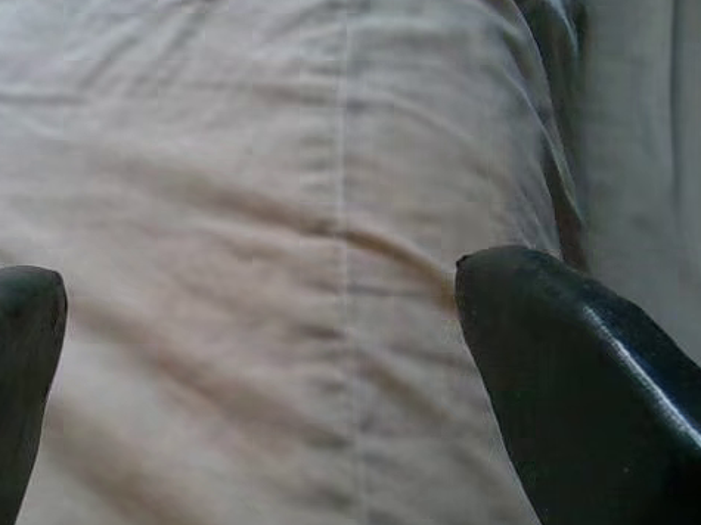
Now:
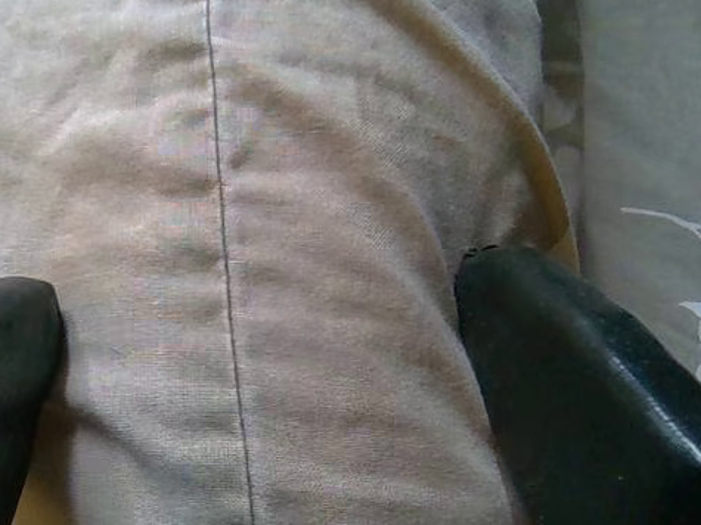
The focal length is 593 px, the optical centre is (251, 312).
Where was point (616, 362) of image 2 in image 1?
on the gripper
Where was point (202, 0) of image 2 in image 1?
[336, 291]
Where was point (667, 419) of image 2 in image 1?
on the gripper
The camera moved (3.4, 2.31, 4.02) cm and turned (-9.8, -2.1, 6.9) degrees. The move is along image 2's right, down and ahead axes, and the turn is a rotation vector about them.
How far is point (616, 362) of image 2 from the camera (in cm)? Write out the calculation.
Match in image 1: it moves with the camera, so can't triangulate
Estimated depth ~ 6.4 cm
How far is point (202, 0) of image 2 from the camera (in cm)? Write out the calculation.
Match in image 1: (336, 291)
Lens distortion: small
Corrected for the turn = (336, 291) rotated by (9.8, 2.1, -6.9) degrees = (351, 176)
Shift in y = 176 - 0 = 176 px
Pixels from centre = 176 - 312 = -136 px
Depth = (focal length * move down - pixels from centre * move ahead) / shift = (593 * 2.31 - (-136) * 4.02) / 176 = (1369.83 - (-546.72)) / 176 = 1916.55 / 176 = 10.9 cm
